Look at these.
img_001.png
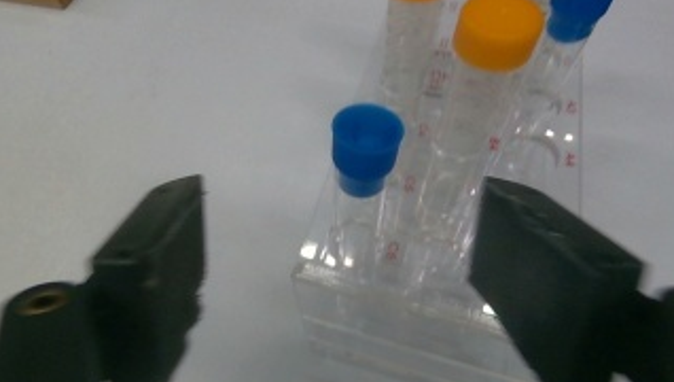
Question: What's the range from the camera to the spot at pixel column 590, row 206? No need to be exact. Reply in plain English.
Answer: The camera is separated from the spot at pixel column 590, row 206 by 23 centimetres.

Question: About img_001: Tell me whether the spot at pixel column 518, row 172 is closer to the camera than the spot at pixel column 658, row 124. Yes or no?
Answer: yes

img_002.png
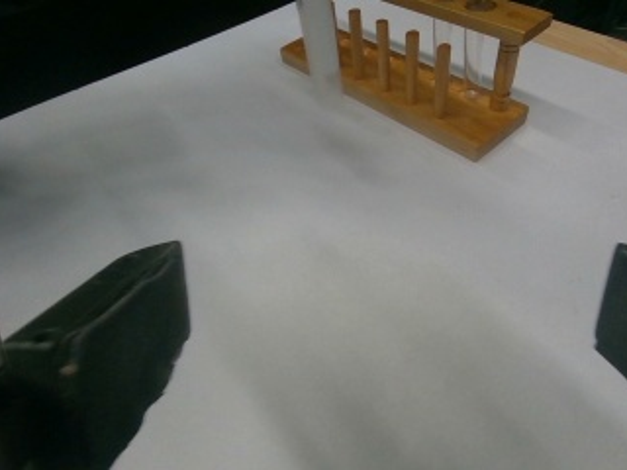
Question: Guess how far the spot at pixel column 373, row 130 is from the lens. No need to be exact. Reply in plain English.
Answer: In camera coordinates, the spot at pixel column 373, row 130 has a depth of 35 centimetres.

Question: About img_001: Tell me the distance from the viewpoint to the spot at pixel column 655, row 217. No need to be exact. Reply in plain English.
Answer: The spot at pixel column 655, row 217 appears at a camera distance of 23 centimetres.

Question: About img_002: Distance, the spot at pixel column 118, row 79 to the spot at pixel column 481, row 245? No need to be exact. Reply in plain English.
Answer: The direct distance between the spot at pixel column 118, row 79 and the spot at pixel column 481, row 245 works out to 41 centimetres.

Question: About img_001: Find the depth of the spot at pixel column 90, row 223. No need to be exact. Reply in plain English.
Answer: The estimated depth of the spot at pixel column 90, row 223 from the camera is 23 centimetres.

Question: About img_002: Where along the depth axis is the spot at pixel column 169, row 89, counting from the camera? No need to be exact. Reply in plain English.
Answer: In camera coordinates, the spot at pixel column 169, row 89 has a depth of 44 centimetres.

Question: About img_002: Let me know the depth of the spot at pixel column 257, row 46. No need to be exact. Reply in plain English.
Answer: The camera's distance to the spot at pixel column 257, row 46 comes out to 47 centimetres.

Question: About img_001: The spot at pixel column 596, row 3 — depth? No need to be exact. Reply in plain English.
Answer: The spot at pixel column 596, row 3 sits 14 centimetres from the camera.

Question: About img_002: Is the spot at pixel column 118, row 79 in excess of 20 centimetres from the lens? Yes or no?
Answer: yes

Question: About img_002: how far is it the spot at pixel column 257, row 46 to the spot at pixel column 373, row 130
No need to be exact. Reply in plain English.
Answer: The distance from the spot at pixel column 257, row 46 to the spot at pixel column 373, row 130 is 21 centimetres.

